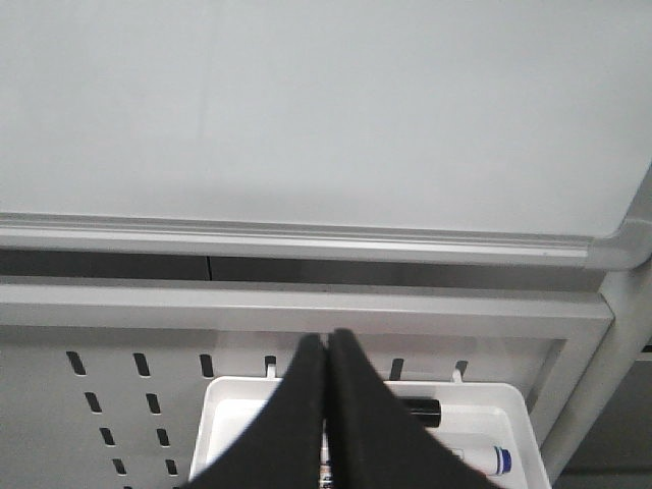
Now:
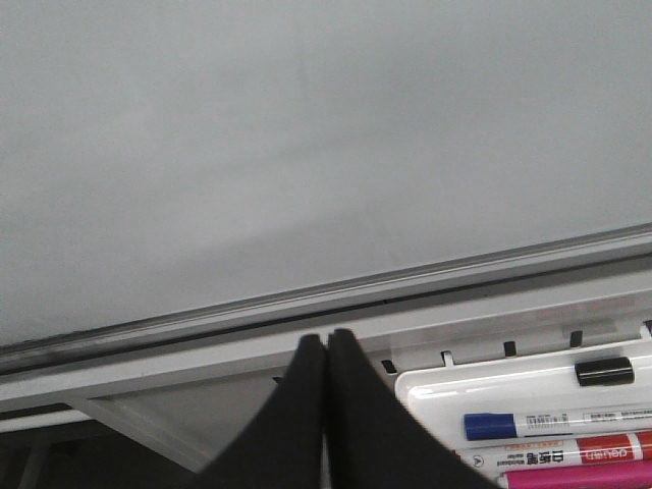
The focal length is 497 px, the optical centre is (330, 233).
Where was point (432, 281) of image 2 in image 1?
[278, 247]
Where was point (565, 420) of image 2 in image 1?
hidden
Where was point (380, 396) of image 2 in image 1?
on the gripper
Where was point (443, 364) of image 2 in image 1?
[264, 374]
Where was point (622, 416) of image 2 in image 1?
hidden
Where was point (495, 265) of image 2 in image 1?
[342, 244]
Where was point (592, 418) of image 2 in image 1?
hidden
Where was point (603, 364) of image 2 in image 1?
[416, 403]
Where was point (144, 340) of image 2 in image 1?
out of view
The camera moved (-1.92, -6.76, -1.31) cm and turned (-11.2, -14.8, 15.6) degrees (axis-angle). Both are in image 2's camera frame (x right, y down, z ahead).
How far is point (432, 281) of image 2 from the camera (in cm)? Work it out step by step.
Match in image 1: (278, 247)
Lens distortion: small
Without the rotation = (278, 247) rotated by (11.2, 14.8, -15.6) degrees = (398, 146)
Disparity in y = 146 - 281 = -135 px
Pixels from centre = 146 - 233 = -87 px
Depth = (focal length × move down - pixels from centre × move ahead) / disparity = (497 × (-6.76) - (-87) × (-1.31)) / (-135) = (-3359.72 - 113.97) / (-135) = -3473.69 / (-135) = 25.7 cm
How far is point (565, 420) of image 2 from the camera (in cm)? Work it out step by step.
Match in image 1: hidden, so can't triangulate
Depth by eye ≈ 30.8 cm
